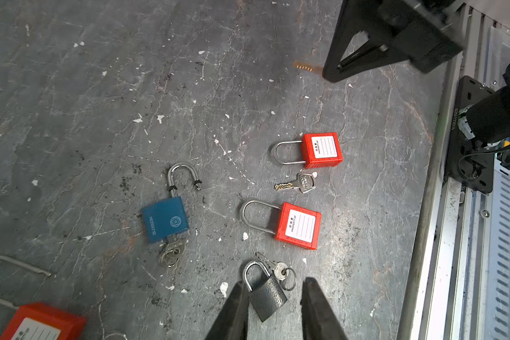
Query: The blue padlock near (165,215) is the destination. Which way should the dark grey padlock near (268,298) be pushed: left or right?
Result: Left.
Query: Keeping the gripper fixed, does the key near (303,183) need to slide rightward to come in line with it?
Result: Nope.
Query: Quick question: if the gripper goes left, does it move away from the red lock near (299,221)?
Result: Yep.
Query: To land on the dark grey padlock near (268,298), should the key move up or down on screen?
Result: Down.
Query: Which direction in the image, down or up, should the dark grey padlock near (268,298) be moved toward the blue padlock near (165,215)?
Result: Up.
Query: In this photo, which way must the dark grey padlock near (268,298) travel vertically to reach the red lock: up or down?
Result: Up.
